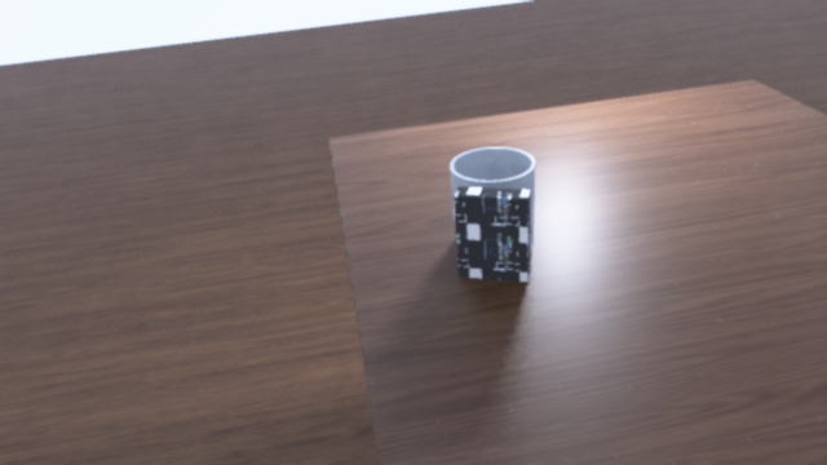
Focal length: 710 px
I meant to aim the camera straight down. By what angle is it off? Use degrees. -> 61
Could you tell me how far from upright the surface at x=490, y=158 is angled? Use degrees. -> 1
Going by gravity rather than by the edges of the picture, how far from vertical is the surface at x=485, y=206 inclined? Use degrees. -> 0
